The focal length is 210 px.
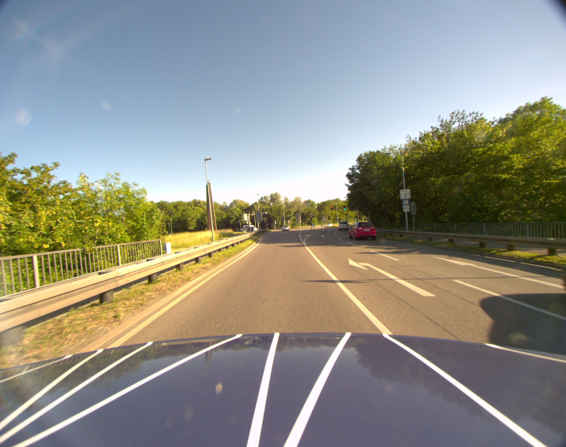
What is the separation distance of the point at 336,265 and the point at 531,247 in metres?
6.75

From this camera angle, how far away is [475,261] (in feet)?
27.5

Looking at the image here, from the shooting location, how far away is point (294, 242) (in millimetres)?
19711

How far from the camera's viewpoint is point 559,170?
38.2 ft

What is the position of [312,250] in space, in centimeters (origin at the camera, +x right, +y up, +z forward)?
(188, -175, 1381)

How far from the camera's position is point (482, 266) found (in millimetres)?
7613

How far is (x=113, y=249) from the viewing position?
7238 millimetres

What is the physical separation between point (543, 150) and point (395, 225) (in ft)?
52.6

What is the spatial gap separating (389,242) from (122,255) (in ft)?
58.5

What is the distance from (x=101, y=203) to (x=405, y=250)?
14.4 m

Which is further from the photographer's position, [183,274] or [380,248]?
[380,248]

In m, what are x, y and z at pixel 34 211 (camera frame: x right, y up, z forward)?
(-9.46, 0.45, 7.77)

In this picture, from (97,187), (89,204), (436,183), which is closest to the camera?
(97,187)

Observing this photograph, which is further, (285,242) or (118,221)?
(285,242)

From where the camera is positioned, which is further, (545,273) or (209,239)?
(209,239)

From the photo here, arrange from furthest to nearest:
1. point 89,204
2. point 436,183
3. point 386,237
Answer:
point 386,237
point 436,183
point 89,204

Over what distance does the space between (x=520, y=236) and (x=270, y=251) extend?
12.9m

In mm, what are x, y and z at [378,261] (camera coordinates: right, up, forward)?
(4068, -1637, 9101)

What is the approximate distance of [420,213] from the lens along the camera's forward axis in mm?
22475

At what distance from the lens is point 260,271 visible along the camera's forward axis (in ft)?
25.0

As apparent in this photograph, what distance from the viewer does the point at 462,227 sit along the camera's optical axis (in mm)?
16116

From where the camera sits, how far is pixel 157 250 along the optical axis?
34.1 ft

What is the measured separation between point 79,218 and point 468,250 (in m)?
16.8
